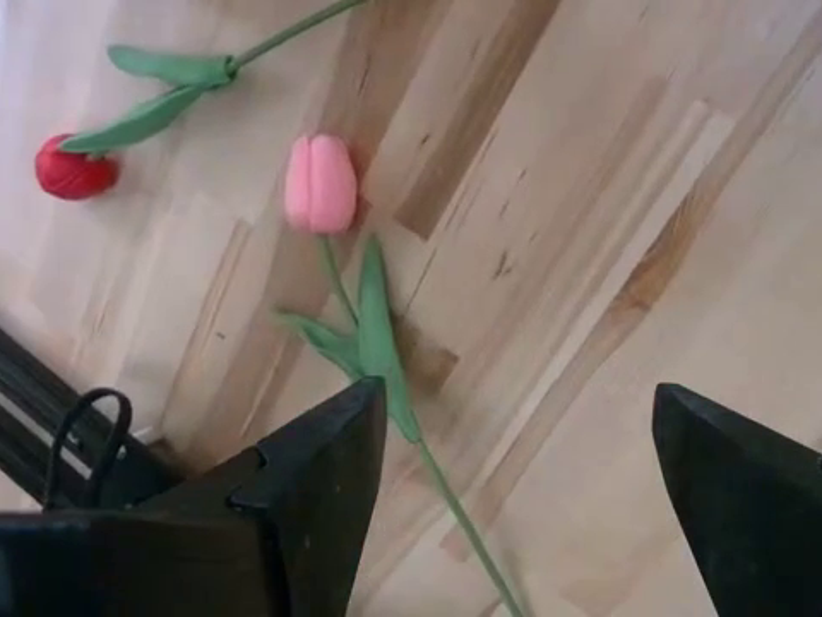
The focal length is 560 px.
Question: So how far away from us is the leaf near (156, 112) in this picture (inches)? Digits only.
Answer: 11.4

Question: So how far away from us is the pink tulip near (321, 180) in this picture (inches)? Digits only.
Answer: 9.9

Question: Does the width of the pink tulip near (321, 180) exceed 0.57 inches?
Answer: yes

